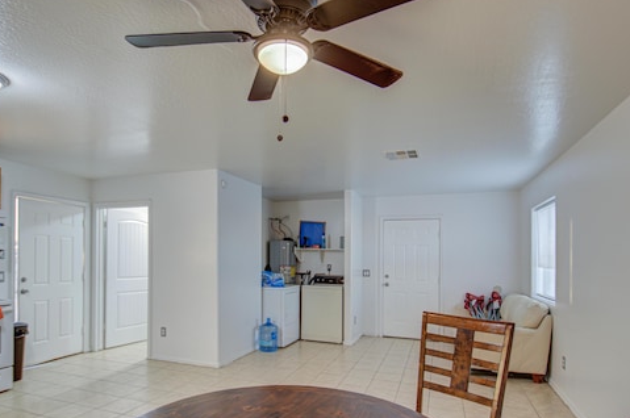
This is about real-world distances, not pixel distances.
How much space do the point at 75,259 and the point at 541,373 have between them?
5.47 m

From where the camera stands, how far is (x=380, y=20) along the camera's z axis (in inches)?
67.1

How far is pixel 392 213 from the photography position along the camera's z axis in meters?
6.97

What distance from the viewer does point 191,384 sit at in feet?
13.8

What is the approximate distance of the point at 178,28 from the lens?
1.75 meters

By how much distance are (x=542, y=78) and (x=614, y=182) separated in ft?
3.43

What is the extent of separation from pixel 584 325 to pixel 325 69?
286cm

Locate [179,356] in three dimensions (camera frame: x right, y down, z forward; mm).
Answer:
(-1598, 1736, 5034)

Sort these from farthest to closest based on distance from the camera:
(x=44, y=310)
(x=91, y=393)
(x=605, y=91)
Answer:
(x=44, y=310), (x=91, y=393), (x=605, y=91)

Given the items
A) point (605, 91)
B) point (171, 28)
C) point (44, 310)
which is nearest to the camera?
point (171, 28)

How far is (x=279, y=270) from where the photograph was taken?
23.6 feet

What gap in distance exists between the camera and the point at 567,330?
12.8ft

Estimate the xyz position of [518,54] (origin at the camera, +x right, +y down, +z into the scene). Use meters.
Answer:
(0.95, -0.73, 2.04)

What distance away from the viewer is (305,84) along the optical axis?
2.44 meters

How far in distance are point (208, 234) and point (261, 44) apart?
379 centimetres

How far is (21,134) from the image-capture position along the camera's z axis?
11.2 ft

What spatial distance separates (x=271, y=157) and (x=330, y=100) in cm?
166

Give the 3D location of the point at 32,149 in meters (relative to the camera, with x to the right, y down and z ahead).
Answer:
(-2.66, -0.56, 3.91)

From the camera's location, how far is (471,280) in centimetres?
651

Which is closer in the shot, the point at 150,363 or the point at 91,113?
the point at 91,113

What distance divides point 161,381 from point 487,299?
178 inches

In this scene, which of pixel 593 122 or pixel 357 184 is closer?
pixel 593 122

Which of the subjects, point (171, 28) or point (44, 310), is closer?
point (171, 28)
